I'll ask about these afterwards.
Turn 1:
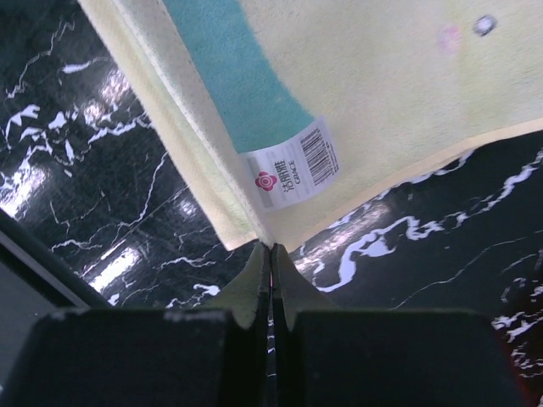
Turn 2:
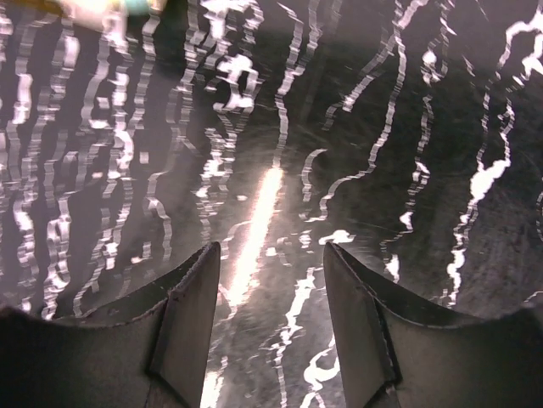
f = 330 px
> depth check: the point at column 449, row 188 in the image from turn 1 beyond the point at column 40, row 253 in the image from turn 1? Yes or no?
No
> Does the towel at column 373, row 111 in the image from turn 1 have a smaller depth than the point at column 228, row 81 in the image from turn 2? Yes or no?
Yes
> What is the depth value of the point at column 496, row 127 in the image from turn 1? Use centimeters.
19.5 cm
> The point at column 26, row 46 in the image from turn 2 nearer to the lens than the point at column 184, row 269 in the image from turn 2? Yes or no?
No
